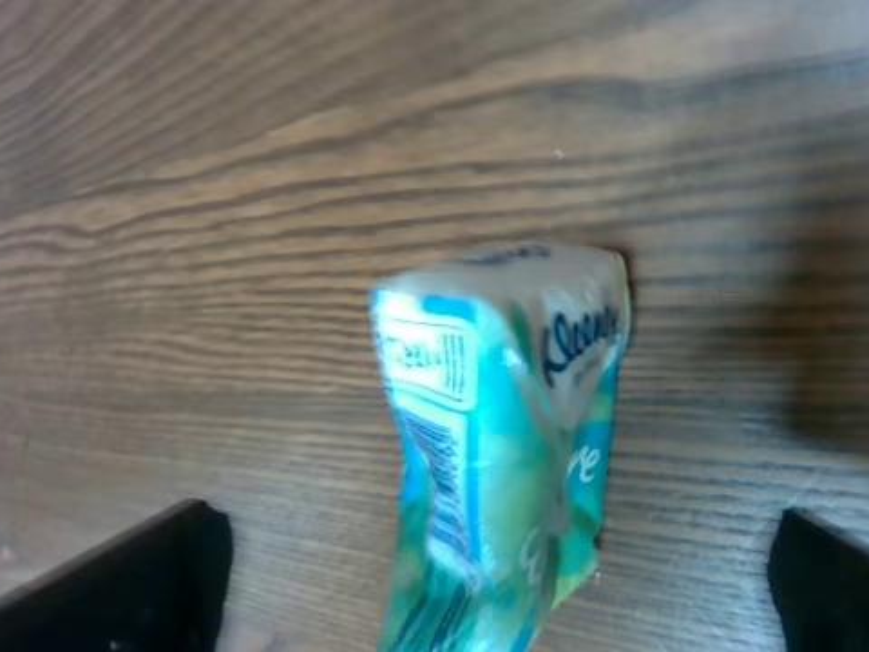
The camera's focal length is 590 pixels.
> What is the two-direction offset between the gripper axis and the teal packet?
Right 0.1 inches / up 1.5 inches
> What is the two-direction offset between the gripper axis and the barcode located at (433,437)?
Left 0.3 inches / up 0.8 inches
